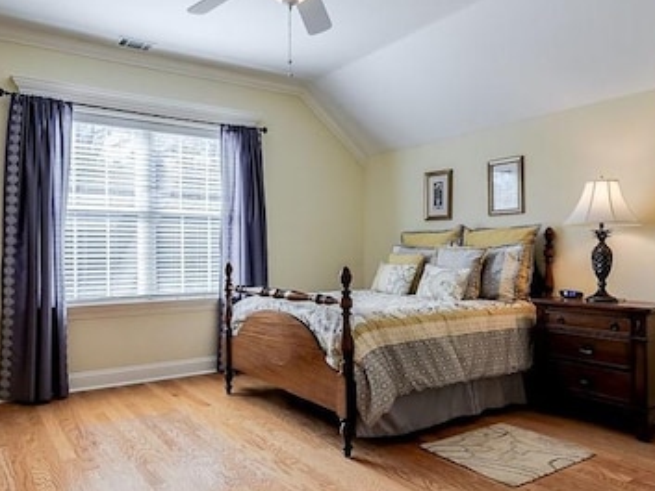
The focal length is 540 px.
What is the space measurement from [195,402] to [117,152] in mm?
2035

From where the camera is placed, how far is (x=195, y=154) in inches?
178

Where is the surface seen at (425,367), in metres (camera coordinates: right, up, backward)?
(0.55, -0.71, -3.16)

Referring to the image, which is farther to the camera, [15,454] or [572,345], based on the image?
[572,345]

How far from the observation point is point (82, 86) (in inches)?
152

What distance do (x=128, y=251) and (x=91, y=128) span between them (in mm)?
985

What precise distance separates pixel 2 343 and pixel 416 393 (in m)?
2.80

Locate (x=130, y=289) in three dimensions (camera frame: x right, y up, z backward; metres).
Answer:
(-1.59, -0.36, -4.16)

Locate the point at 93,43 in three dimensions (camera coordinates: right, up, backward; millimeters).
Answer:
(-1756, 1508, -3889)

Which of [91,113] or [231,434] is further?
[91,113]

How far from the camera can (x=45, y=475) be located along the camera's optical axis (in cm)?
241

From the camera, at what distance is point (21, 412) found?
3.31 metres

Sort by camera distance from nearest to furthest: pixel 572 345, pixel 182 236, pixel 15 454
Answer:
pixel 15 454 → pixel 572 345 → pixel 182 236

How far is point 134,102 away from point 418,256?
2.58 m

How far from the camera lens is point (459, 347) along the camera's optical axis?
3350mm

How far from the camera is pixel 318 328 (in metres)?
3.06

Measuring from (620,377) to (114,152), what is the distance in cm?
378

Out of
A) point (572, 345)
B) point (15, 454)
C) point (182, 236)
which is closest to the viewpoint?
point (15, 454)

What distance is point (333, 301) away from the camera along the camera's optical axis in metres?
3.13

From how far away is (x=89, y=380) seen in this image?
3877 mm

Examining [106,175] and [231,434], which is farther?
[106,175]

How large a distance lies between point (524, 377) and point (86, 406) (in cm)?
304

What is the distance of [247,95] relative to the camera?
4.81 meters
